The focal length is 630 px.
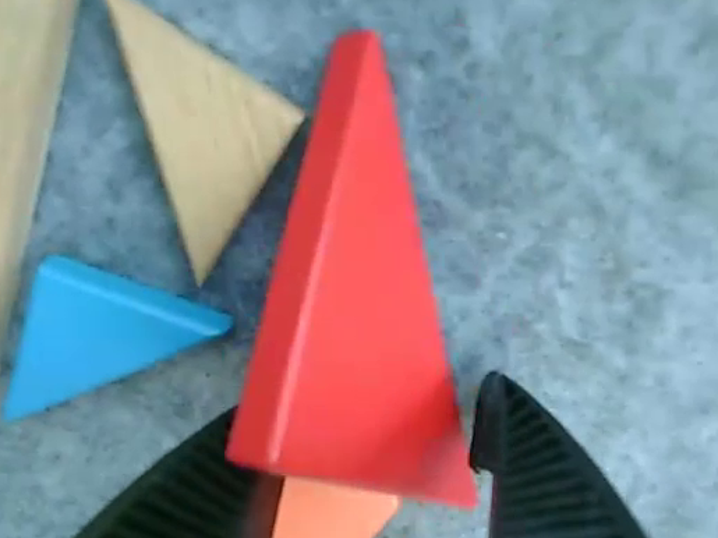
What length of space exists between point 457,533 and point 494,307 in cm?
5.4

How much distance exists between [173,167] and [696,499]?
12.4 cm

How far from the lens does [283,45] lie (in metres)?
0.102

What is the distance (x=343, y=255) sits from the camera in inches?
3.43

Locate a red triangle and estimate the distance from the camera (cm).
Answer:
[357,303], 9.0 cm

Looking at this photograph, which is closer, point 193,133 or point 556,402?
point 193,133

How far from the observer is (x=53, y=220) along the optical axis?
11.2 cm

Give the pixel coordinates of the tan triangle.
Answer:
(204, 135)

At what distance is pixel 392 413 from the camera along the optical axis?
0.097m

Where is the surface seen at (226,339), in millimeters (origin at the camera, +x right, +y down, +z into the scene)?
(-25, 14, 120)

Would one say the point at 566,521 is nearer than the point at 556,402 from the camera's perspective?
Yes

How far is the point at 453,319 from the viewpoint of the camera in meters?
0.119

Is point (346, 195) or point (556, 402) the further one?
point (556, 402)

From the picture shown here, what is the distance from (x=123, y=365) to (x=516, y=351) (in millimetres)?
73

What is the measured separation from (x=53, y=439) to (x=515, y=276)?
98mm

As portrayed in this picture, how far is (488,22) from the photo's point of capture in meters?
0.101

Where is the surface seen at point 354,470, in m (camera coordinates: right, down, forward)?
(-0.001, 0.028, 0.086)

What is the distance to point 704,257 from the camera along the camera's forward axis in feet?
0.375

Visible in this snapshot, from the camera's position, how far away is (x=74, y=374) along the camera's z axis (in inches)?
4.46

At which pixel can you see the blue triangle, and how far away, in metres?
(92,332), 0.110 metres
